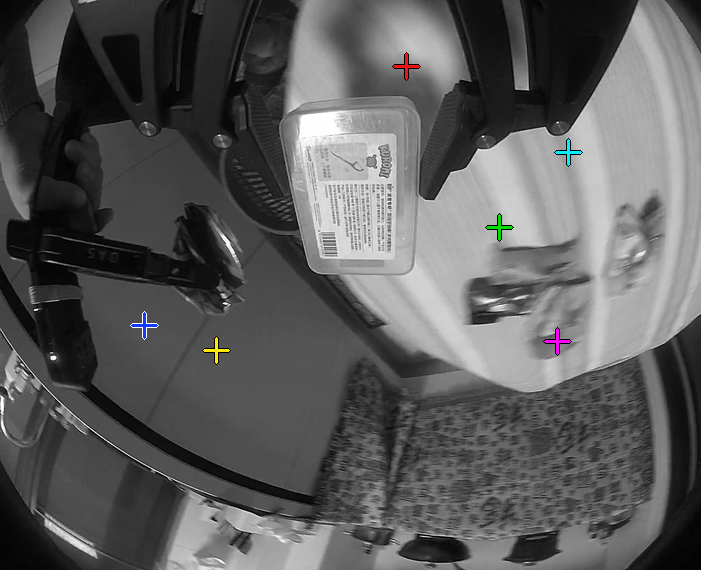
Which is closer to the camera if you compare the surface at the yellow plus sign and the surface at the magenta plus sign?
the surface at the magenta plus sign
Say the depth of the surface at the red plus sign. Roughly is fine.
146mm
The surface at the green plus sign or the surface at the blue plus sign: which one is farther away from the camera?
the surface at the blue plus sign
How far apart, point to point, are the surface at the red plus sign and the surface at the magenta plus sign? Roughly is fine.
256mm
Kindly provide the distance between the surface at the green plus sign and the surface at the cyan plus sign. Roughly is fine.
91mm
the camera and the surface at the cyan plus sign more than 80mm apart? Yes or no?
yes
